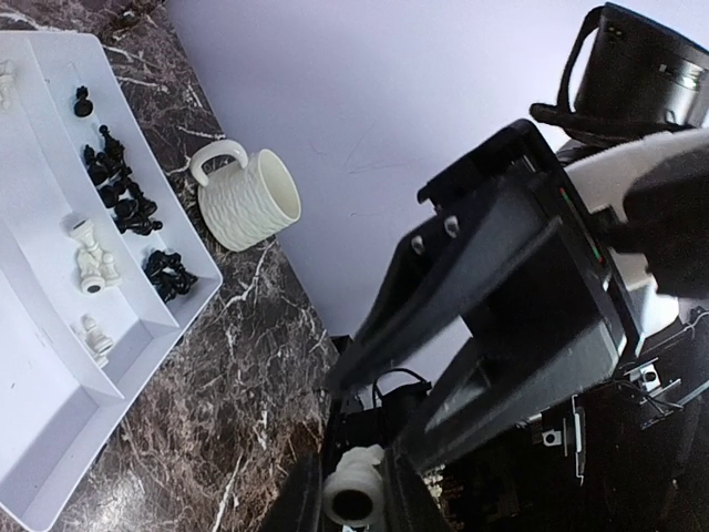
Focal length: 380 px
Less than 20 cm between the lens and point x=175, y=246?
No

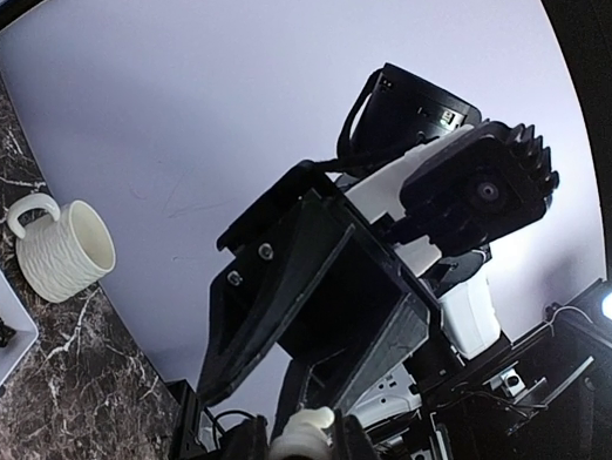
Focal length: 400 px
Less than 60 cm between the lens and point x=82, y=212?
Yes

